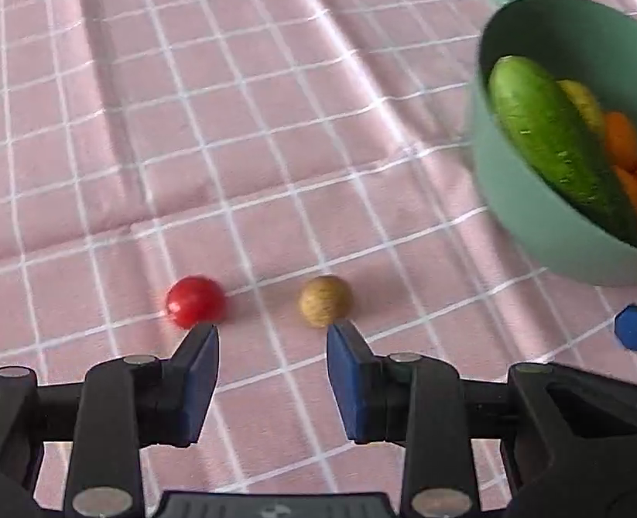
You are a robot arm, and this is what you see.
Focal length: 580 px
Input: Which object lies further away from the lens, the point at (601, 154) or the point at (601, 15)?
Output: Out of the point at (601, 154) and the point at (601, 15), the one further from the camera is the point at (601, 15).
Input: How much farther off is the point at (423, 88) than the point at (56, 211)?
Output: The front-to-back separation from the point at (56, 211) back to the point at (423, 88) is 0.076 m.
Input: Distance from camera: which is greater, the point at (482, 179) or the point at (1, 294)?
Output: In terms of distance to the camera, between the point at (482, 179) and the point at (1, 294) the larger belongs to the point at (482, 179).
